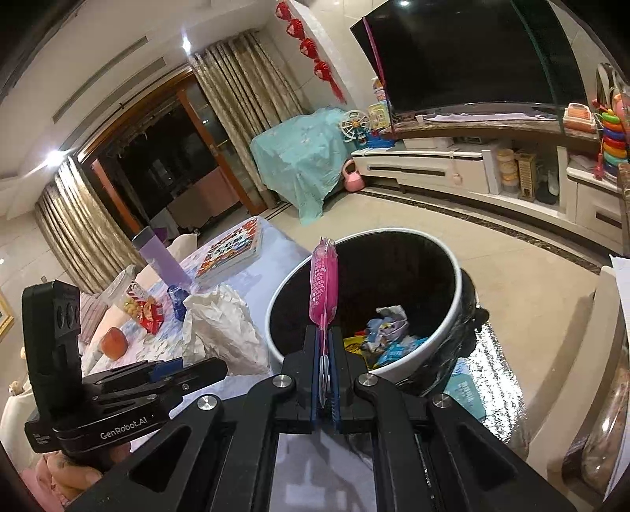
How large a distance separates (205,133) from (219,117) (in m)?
0.287

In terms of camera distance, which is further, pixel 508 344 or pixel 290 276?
pixel 508 344

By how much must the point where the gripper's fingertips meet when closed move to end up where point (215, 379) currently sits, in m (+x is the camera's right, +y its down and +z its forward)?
(-0.075, 0.041, 0.019)

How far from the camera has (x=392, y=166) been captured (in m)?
1.387

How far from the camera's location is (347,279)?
1.051ft

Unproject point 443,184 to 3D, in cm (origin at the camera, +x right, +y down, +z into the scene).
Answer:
(64.5, -44.8, 110.2)

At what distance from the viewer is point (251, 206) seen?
2.729m

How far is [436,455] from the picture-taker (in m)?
0.049

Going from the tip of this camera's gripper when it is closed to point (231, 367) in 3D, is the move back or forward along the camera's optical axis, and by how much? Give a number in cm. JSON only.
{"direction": "forward", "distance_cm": 3.4}

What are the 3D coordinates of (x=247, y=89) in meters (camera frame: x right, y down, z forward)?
(-0.787, -1.966, 2.009)

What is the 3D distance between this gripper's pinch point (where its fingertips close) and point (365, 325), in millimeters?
230

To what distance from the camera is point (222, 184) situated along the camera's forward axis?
11.180 ft

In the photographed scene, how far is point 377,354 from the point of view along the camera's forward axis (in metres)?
0.288

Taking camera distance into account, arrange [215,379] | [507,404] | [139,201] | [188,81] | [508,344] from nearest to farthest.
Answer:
[215,379]
[507,404]
[508,344]
[188,81]
[139,201]

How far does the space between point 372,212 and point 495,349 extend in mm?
1257

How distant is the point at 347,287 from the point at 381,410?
262 millimetres

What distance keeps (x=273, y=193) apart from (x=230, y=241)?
2167 mm

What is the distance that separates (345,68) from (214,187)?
8.839 ft

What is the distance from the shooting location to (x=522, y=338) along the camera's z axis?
48.1 centimetres

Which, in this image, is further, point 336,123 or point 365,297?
point 336,123

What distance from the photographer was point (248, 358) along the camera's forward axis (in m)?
0.167

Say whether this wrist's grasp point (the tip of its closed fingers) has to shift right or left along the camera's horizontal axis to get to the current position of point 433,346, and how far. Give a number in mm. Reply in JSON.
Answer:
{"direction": "right", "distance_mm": 76}

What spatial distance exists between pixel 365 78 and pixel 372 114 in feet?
1.204

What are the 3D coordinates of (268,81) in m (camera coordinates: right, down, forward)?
(-0.579, -2.102, 2.058)

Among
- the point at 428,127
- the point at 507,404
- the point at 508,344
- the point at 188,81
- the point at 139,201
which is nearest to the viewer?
the point at 507,404

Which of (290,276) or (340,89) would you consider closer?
(290,276)

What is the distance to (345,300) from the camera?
330mm
